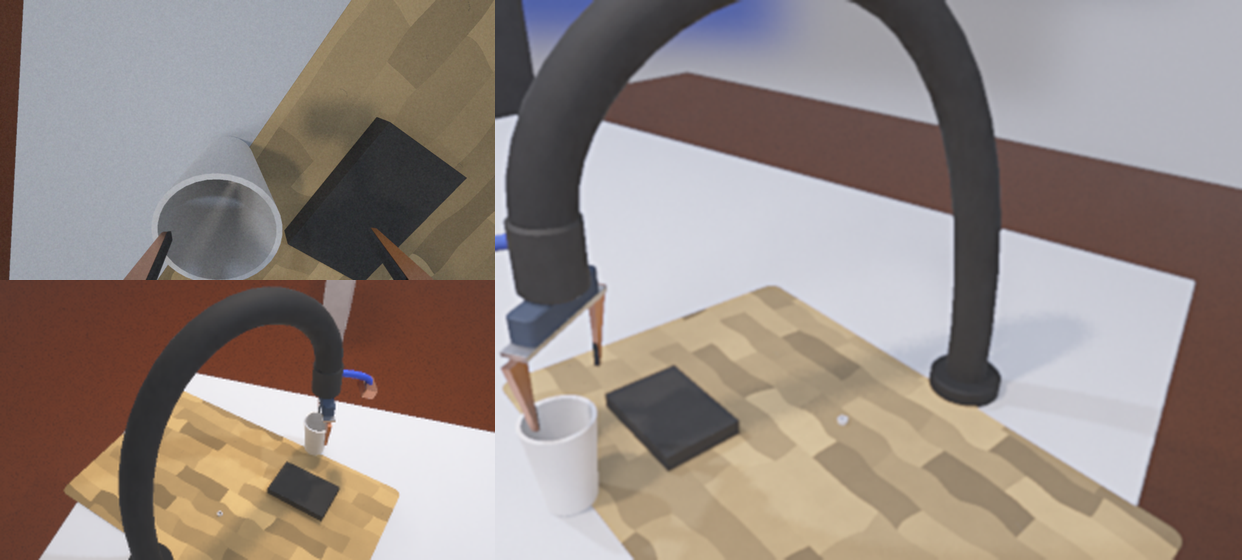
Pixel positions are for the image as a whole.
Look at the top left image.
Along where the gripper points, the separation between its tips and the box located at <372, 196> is 8.1 cm.
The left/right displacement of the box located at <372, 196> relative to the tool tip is 9.5 cm right.
